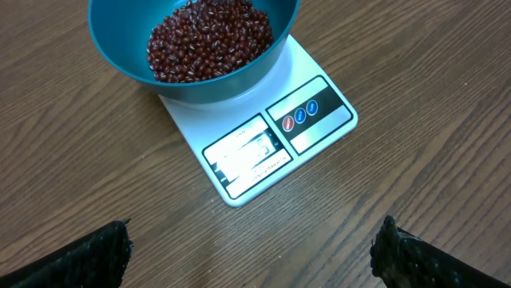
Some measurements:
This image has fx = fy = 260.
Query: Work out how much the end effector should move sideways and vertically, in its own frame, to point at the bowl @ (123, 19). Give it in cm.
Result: left by 12.1, then up by 7.1
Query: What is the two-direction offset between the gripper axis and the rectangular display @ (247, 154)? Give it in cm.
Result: left by 0.8, then down by 4.4
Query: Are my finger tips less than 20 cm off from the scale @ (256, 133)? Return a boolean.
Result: true
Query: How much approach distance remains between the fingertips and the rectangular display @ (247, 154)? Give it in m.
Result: 0.144
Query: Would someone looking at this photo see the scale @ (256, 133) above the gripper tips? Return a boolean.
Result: true
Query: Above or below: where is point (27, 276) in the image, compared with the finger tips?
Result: below
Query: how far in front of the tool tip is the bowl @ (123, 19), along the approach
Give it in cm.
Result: 19.0
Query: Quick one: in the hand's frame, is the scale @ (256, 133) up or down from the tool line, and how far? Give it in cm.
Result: down by 2.7
